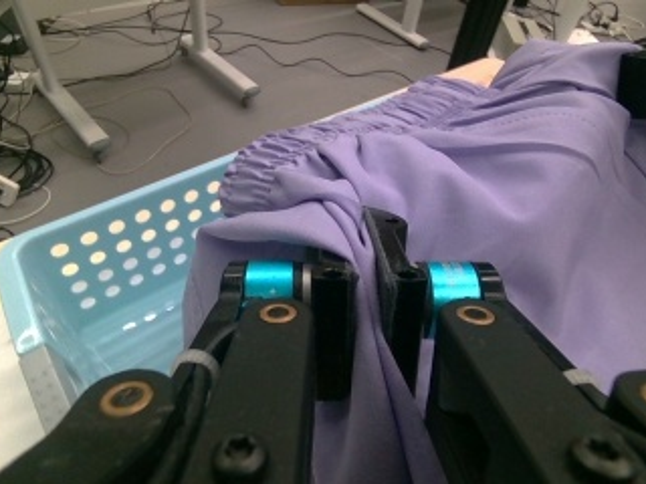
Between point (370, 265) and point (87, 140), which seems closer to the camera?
point (370, 265)

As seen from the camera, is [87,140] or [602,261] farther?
[87,140]

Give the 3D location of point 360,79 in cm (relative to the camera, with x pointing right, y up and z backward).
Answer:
(15.6, 68.2, -184.2)

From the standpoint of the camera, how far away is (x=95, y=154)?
53.52 inches

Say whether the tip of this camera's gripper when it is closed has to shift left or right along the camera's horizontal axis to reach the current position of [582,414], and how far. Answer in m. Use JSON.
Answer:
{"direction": "right", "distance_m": 0.024}

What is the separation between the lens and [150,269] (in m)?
0.27

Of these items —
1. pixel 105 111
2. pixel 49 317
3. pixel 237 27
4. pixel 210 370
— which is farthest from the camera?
pixel 237 27

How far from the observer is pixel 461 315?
74 mm

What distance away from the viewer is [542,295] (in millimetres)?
135

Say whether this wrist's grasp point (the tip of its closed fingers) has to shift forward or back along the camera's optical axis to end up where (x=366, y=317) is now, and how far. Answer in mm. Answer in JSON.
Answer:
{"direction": "back", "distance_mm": 26}

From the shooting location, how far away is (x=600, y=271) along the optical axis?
0.535 feet

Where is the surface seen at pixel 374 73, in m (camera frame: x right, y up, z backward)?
(0.221, 0.726, -1.889)

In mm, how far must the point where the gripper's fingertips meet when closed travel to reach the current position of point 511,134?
86

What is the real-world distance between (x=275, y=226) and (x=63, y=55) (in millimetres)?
2062

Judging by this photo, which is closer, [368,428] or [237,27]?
[368,428]

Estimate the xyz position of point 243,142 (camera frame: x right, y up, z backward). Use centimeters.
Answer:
(-27.1, 33.9, -148.1)

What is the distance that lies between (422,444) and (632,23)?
10.135 ft

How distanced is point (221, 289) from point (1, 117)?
173.9cm

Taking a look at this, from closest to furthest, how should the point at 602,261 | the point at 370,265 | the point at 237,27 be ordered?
1. the point at 370,265
2. the point at 602,261
3. the point at 237,27

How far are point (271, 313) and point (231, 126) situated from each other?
154.7 centimetres

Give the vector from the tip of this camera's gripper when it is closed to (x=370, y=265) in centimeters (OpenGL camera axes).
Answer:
(0.3, 0.3, 2.1)

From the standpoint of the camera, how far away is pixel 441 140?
0.505 ft

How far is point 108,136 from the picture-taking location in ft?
4.38

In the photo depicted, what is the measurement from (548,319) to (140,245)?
0.21 m

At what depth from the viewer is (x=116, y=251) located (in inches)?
9.67

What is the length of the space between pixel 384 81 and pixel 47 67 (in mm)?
1245

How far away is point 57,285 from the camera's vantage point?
0.23 meters
